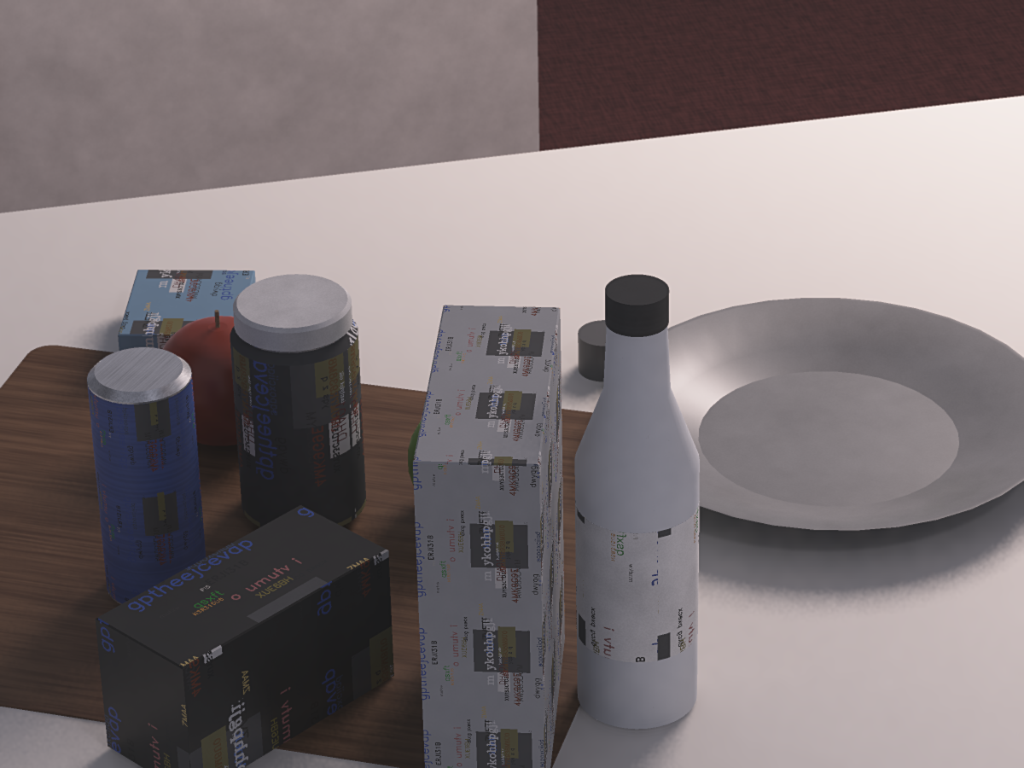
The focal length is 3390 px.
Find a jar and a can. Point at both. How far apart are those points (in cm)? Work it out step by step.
Jar: at (298, 399), depth ≈ 177.8 cm
Can: at (145, 468), depth ≈ 172.0 cm
Gap in the image plane ≈ 8.1 cm
Depth gap = 177.8 - 172.0 = 5.8 cm
Total distance = √(gap in the image plane² + depth gap²) = √(8.1² + 5.8²) = 10.0 cm
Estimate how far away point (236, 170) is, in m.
3.508
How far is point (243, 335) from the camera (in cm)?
177.6
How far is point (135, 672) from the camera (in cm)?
162.4
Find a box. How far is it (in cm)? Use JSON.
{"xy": [491, 538], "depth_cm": 153.9}
